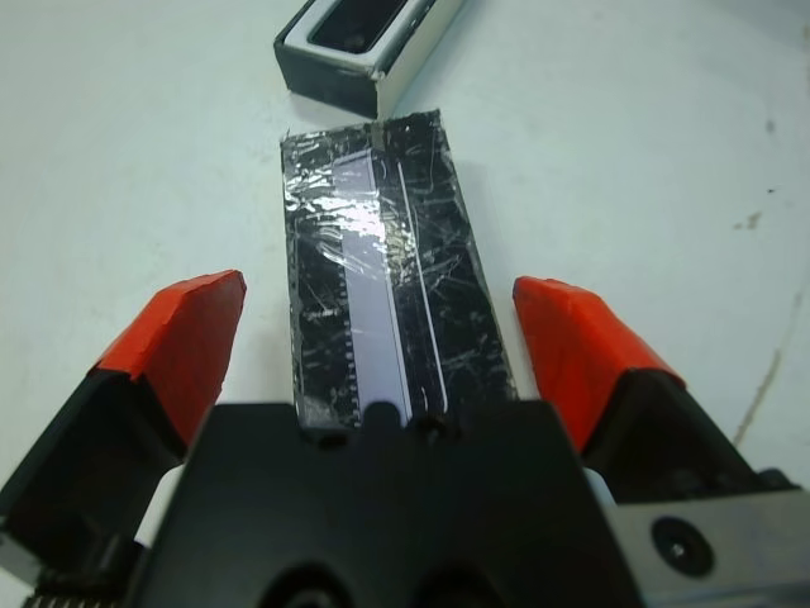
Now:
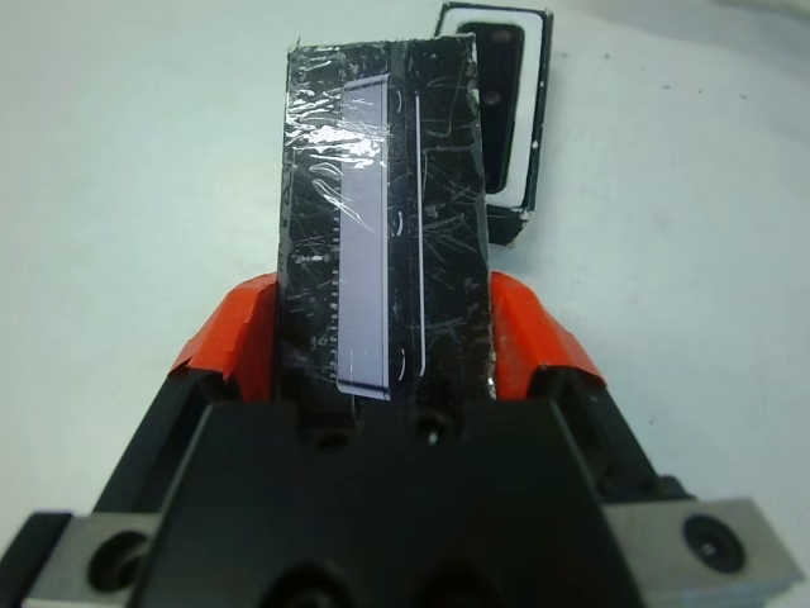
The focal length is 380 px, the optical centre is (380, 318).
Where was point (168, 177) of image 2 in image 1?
[120, 32]
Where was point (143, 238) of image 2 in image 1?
[81, 76]
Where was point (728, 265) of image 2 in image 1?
[594, 177]
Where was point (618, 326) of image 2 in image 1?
hidden
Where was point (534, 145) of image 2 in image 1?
[415, 20]
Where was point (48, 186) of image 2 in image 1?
[32, 32]
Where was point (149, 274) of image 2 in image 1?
[74, 103]
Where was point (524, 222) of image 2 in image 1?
[379, 86]
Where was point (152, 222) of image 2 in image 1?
[93, 64]
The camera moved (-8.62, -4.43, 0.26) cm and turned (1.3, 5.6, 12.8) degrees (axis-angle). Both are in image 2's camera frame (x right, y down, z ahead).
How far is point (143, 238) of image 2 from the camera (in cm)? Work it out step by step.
In image 1: (81, 76)
Lens distortion: small
With the camera's turn undone = (81, 76) rotated by (-1.3, -5.6, -12.8) degrees = (-31, 148)
Parallax in x = -31 - 143 = -174 px
Pixels from centre = -31 - 380 = -411 px
Depth = (focal length × move right - pixels from centre × move ahead) / parallax = (380 × (-8.62) - (-411) × 0.26) / (-174) = (-3275.6 - (-106.86)) / (-174) = -3168.74 / (-174) = 18.2 cm
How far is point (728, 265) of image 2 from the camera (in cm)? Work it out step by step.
In image 1: (594, 177)
Lens distortion: small
With the camera's turn undone = (594, 177) rotated by (-1.3, -5.6, -12.8) degrees = (513, 155)
Parallax in x = 513 - 728 = -215 px
Pixels from centre = 513 - 380 = 133 px
Depth = (focal length × move right - pixels from centre × move ahead) / parallax = (380 × (-8.62) - 133 × 0.26) / (-215) = (-3275.6 - 34.58) / (-215) = -3310.18 / (-215) = 15.4 cm
